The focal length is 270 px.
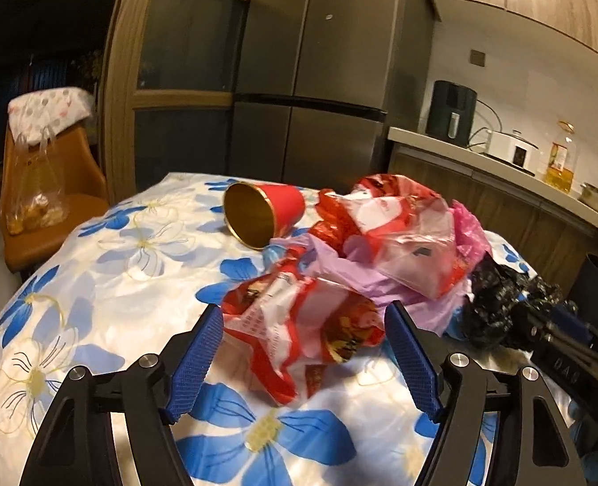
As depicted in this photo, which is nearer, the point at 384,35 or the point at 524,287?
the point at 524,287

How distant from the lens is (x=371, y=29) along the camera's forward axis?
67.1 cm

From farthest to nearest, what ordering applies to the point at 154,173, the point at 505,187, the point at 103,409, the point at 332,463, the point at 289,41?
the point at 154,173 > the point at 289,41 > the point at 505,187 > the point at 332,463 > the point at 103,409

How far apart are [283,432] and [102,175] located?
1.049m

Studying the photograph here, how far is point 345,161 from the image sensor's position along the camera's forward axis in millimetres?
917

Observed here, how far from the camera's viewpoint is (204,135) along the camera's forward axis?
45.31 inches

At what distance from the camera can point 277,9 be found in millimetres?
814

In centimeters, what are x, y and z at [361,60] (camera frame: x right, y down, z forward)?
(20.7, -61.4, 74.0)

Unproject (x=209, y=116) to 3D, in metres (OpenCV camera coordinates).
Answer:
(-0.423, -0.588, 1.114)

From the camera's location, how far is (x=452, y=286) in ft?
0.604

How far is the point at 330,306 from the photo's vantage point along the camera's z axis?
0.130 metres

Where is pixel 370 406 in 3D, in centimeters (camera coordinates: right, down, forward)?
(4.3, 10.1, 14.0)

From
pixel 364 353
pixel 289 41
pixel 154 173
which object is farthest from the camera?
pixel 154 173

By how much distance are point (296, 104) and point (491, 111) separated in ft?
3.346

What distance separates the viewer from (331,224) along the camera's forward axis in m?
0.237

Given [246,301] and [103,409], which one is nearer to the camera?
[103,409]

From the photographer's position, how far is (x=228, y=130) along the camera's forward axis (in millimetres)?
1228

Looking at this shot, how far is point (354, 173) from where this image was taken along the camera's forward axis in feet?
3.013

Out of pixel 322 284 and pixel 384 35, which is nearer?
pixel 322 284

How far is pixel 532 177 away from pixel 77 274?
3.672 feet

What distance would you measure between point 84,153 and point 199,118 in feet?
1.795

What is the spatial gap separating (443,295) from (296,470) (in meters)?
0.155

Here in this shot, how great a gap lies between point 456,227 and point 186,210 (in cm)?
35.6
